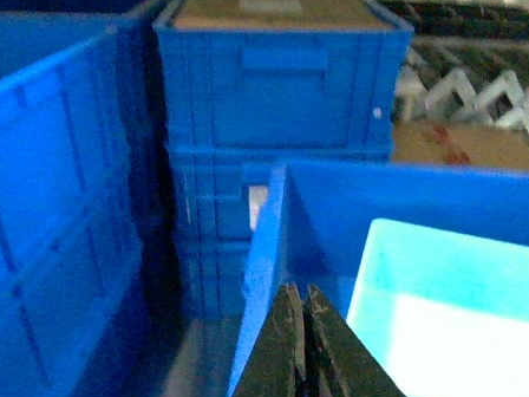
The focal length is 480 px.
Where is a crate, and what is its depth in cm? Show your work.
Position in the image: (246, 89)
Endpoints: (163, 64), (398, 73)
Apparent size = √((398 - 163)² + (73 - 64)²) = 235 px
True size ≈ 29.8 cm
Depth = focal length × true size / apparent size = 480 × 29.8 / 235 = 60.9 cm
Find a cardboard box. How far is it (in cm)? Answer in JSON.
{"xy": [422, 142], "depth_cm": 99.6}
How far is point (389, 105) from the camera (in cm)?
64.0
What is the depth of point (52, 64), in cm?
43.8
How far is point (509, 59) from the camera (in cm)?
115.0
